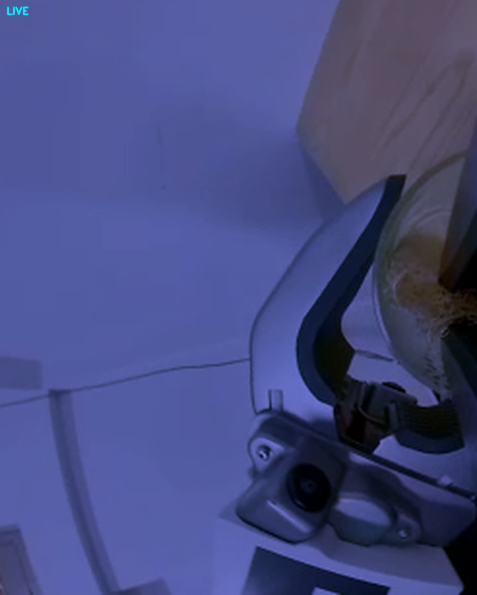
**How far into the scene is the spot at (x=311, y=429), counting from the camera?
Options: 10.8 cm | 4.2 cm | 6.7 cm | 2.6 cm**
10.8 cm

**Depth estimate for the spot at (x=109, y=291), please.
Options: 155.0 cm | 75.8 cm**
75.8 cm

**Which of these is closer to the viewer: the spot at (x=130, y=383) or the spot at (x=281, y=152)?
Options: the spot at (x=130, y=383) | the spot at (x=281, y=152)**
the spot at (x=281, y=152)

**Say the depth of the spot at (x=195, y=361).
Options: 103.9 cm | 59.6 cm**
103.9 cm

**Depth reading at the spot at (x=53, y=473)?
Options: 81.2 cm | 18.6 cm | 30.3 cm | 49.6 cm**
81.2 cm

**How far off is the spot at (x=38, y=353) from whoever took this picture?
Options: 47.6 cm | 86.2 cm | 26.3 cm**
86.2 cm

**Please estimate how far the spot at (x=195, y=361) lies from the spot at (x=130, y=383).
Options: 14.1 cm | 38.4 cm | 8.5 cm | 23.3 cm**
23.3 cm

